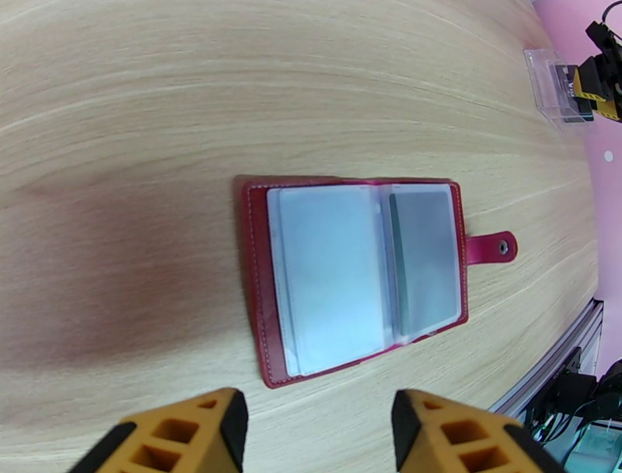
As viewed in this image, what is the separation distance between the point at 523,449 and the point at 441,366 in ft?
0.585

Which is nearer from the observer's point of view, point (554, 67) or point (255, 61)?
point (255, 61)

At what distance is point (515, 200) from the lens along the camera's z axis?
268 millimetres

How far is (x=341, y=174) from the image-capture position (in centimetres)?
18.3

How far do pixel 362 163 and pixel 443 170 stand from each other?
0.072m

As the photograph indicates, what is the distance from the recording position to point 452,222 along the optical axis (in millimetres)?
210

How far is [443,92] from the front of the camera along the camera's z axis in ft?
0.744

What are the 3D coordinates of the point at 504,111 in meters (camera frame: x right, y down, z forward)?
(0.194, -0.135, 0.270)

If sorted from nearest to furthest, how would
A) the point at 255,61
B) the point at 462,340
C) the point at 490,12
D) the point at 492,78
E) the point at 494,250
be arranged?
the point at 255,61 < the point at 494,250 < the point at 462,340 < the point at 492,78 < the point at 490,12

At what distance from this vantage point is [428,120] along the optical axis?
21.6 centimetres

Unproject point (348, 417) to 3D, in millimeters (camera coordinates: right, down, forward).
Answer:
(21, 108, 181)

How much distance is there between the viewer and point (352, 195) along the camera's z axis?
0.574 ft

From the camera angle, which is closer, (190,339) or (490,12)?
(190,339)

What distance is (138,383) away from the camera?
13.1 centimetres

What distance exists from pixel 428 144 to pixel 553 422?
47.8 cm

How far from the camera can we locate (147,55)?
0.134m

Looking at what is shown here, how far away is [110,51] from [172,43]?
0.037 metres

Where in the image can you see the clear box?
(554, 85)
